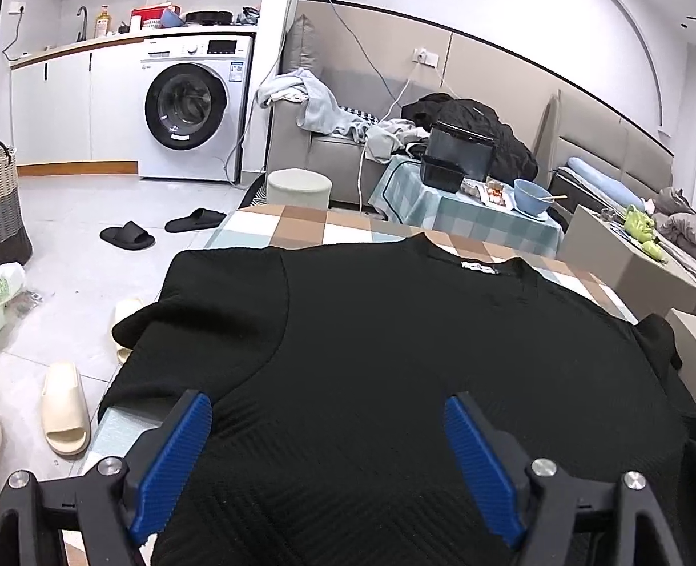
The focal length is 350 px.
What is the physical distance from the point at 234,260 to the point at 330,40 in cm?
257.6

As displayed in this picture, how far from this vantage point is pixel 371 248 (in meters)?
0.506

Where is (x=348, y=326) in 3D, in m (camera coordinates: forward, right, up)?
(0.343, 0.000, -0.042)

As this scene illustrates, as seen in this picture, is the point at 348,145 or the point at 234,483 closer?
the point at 234,483

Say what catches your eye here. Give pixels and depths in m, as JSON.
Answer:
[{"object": "washing machine", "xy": [193, 106], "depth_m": 1.914}, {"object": "black knit t-shirt", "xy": [381, 386], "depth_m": 0.284}, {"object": "checkered table", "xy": [302, 227], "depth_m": 0.543}]

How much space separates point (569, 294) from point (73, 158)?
315.7 centimetres

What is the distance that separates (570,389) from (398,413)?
0.216m

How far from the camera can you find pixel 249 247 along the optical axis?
1.505 ft

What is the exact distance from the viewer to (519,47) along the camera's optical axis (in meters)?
2.316

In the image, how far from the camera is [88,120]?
6.332 feet

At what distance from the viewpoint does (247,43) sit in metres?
1.713

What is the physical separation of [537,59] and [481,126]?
1512 mm

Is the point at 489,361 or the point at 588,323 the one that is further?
the point at 588,323

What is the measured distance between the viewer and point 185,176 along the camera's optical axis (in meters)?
2.122

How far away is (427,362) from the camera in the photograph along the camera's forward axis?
32.1cm

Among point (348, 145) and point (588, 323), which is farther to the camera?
point (348, 145)

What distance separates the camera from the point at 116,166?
2.135m

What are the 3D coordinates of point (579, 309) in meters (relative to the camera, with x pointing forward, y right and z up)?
(0.487, 0.380, -0.038)
